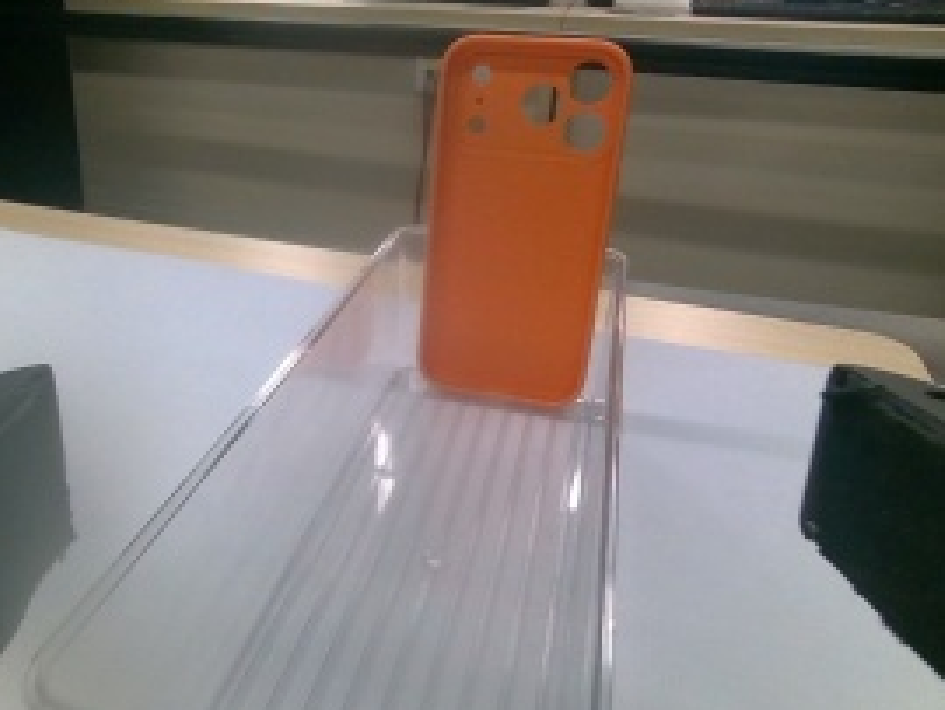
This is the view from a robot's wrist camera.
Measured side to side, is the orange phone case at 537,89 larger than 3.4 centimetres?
yes
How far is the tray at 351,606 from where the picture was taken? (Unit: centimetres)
24.0 centimetres
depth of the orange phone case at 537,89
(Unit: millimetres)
305 millimetres
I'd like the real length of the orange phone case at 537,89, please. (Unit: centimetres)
15.2 centimetres
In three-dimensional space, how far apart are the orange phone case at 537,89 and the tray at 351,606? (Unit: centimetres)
20.9 centimetres
